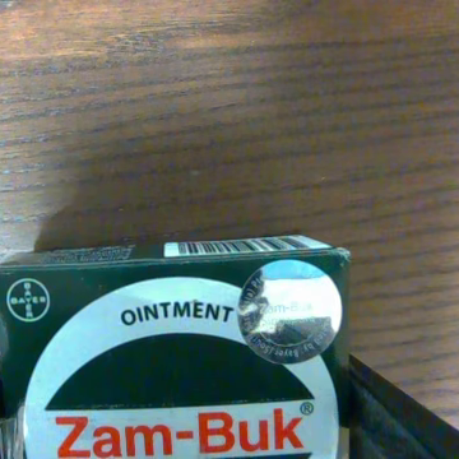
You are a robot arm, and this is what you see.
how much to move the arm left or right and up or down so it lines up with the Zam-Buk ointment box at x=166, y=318 Approximately 0.0 inches to the left and 1.1 inches up.
